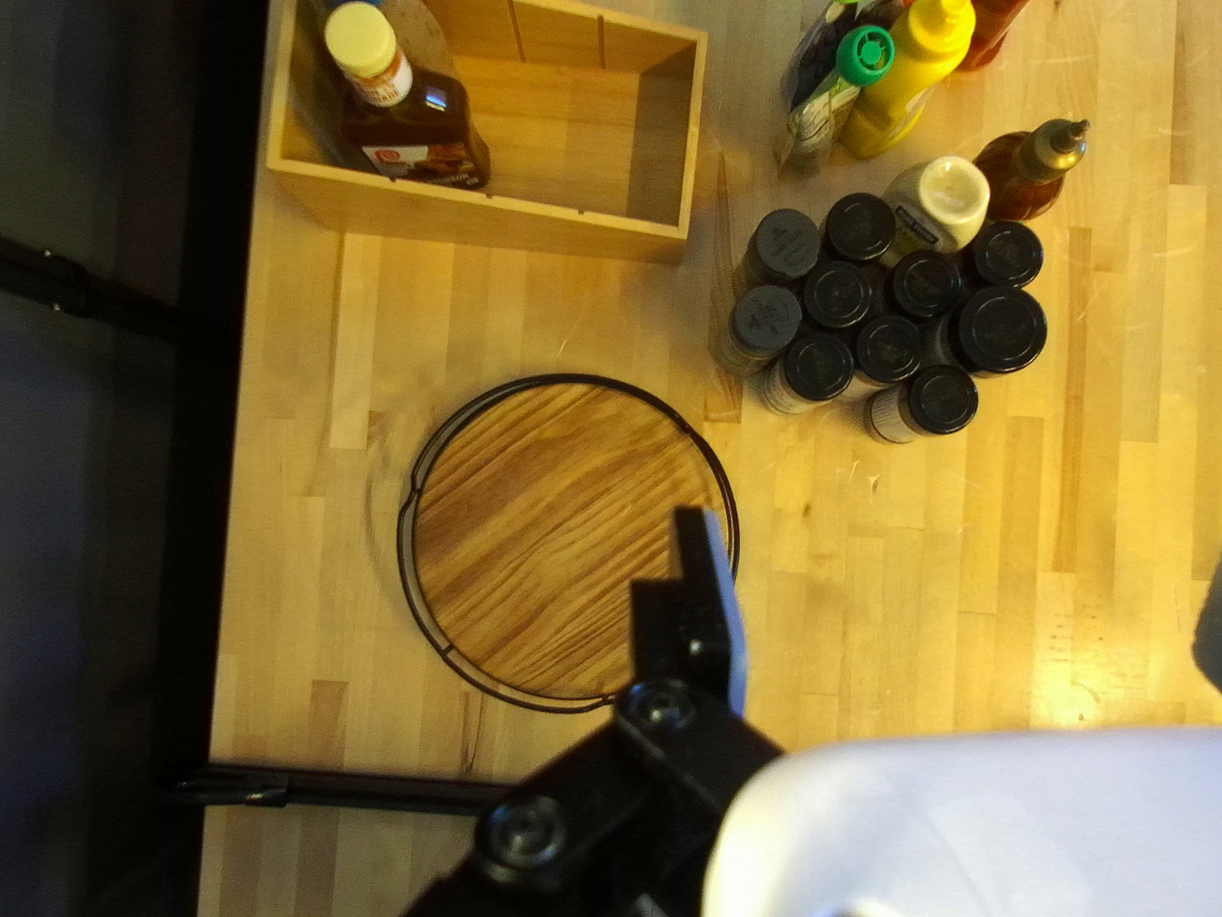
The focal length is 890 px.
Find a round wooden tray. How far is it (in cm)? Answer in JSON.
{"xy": [555, 472], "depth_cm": 64.8}
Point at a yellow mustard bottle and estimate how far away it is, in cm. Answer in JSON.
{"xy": [877, 122], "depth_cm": 62.1}
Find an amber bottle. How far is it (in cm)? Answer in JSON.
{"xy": [1024, 160], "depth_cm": 53.7}
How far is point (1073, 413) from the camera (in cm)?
66.7
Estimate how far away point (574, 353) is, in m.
0.676
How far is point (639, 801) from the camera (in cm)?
10.0
